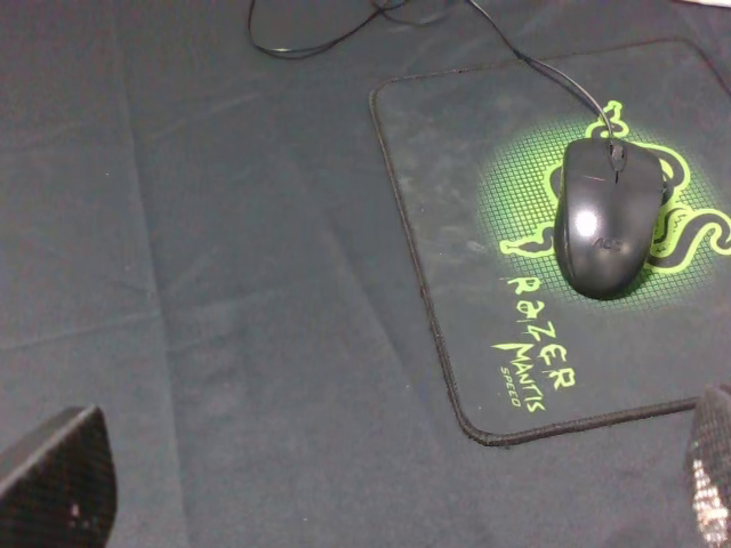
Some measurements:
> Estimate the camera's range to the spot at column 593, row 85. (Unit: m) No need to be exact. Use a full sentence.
Along the camera's viewing axis, the spot at column 593, row 85 is 0.49 metres out.
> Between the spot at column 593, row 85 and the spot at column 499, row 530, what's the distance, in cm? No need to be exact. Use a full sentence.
In the real scene, the spot at column 593, row 85 and the spot at column 499, row 530 are separated by 31 centimetres, point to point.
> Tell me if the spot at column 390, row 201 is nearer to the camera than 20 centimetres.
no
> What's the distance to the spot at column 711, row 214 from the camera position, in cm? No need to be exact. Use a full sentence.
The estimated depth of the spot at column 711, row 214 from the camera is 42 centimetres.
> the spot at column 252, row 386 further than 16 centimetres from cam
yes
